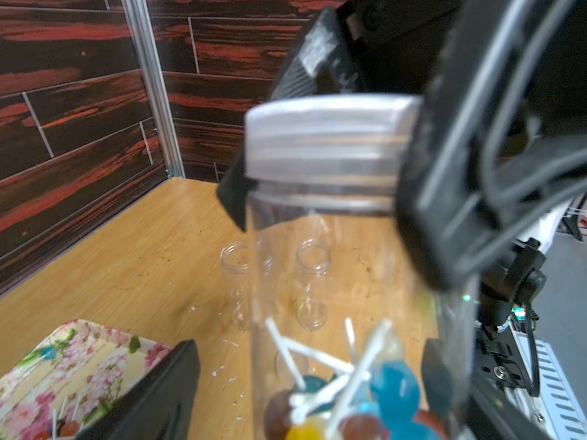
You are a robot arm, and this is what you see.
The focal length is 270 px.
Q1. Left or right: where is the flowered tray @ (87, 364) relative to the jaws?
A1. left

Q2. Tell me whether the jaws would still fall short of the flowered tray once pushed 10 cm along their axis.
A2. yes

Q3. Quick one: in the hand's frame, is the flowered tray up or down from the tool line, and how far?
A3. down: 24.8 cm

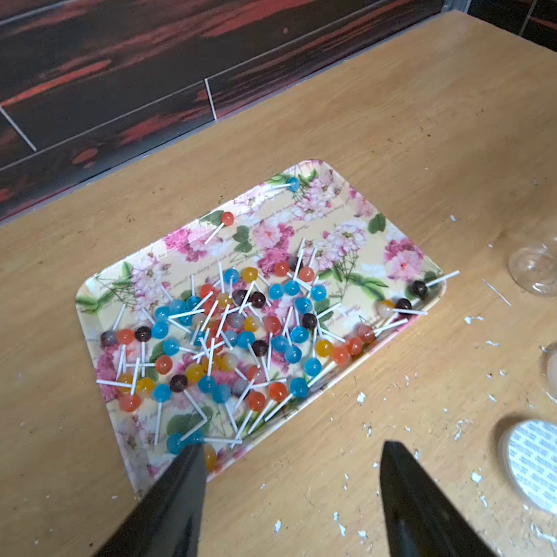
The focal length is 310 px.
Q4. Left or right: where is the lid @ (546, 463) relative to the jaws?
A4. right

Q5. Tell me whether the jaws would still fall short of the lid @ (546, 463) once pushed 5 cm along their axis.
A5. yes

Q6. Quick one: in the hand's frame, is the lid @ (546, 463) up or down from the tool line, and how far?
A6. down: 11.1 cm

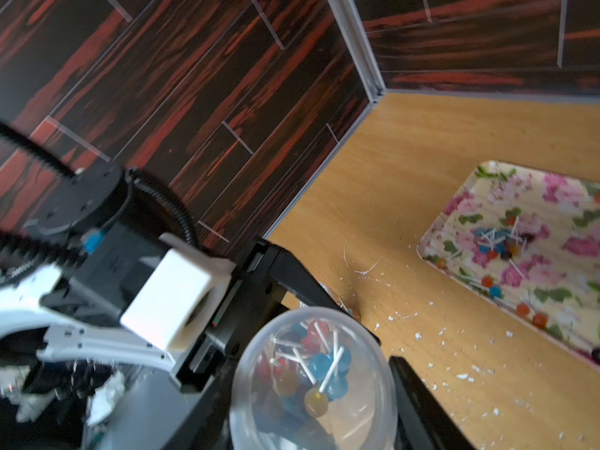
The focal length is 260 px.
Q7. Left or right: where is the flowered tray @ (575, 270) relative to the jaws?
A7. right

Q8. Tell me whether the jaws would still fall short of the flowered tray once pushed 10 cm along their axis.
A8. yes

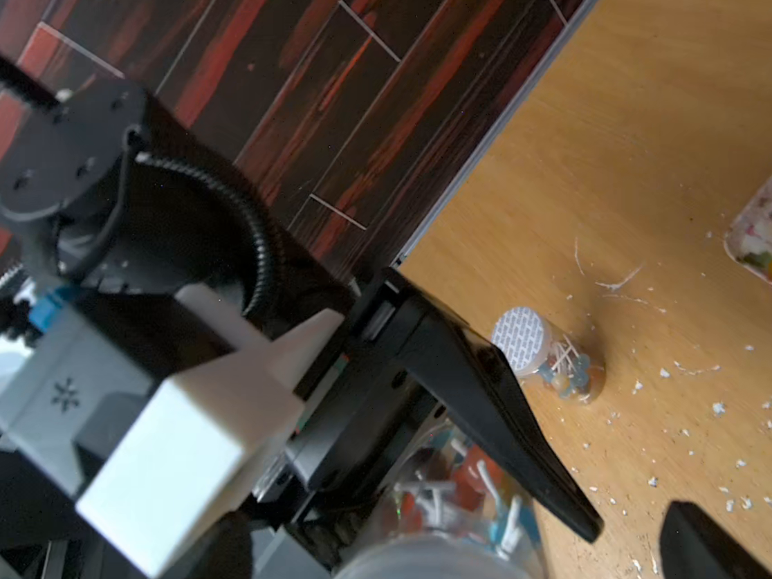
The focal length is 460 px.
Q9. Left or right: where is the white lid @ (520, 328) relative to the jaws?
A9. right

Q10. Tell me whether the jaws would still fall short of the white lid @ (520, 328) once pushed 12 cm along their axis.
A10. yes

